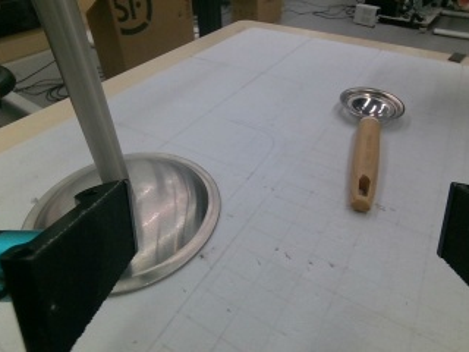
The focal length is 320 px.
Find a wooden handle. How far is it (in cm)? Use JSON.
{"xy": [364, 173], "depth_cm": 27.0}
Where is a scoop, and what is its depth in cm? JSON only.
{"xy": [370, 104], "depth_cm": 38.2}
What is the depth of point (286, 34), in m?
0.64
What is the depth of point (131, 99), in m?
0.40
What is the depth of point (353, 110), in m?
0.37
